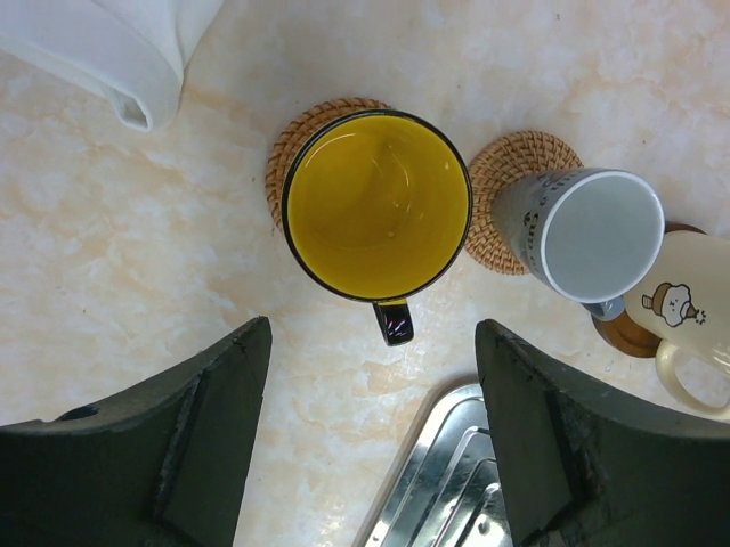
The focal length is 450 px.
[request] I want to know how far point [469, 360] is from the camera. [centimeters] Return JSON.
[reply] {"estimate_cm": 34.0}
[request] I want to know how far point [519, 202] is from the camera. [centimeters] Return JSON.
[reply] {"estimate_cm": 25.0}
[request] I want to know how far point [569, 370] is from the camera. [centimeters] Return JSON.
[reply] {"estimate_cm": 9.9}
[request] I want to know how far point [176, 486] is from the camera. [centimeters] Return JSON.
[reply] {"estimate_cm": 8.0}
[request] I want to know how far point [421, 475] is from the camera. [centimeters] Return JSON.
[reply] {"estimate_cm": 35.8}
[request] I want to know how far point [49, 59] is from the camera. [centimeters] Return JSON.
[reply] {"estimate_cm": 23.7}
